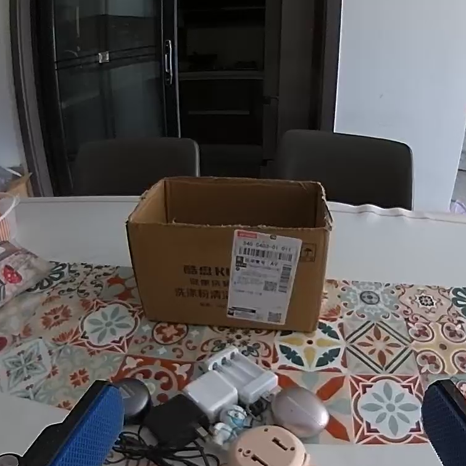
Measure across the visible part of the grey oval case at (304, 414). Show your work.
Physical size ≈ 6.2 cm
Edges: (273, 396), (326, 427)
Apparent size = √((326 - 273)² + (427 - 396)²) = 61 px
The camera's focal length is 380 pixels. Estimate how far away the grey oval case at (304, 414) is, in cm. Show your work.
Depth = focal length × physical size / apparent size = 380 × 6.2 / 61 = 38.6 cm
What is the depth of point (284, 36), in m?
1.505
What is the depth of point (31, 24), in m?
1.312
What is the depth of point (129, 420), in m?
0.356
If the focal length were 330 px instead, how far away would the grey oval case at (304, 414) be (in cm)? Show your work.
Depth = focal length × physical size / apparent size = 330 × 6.2 / 61 = 33.5 cm
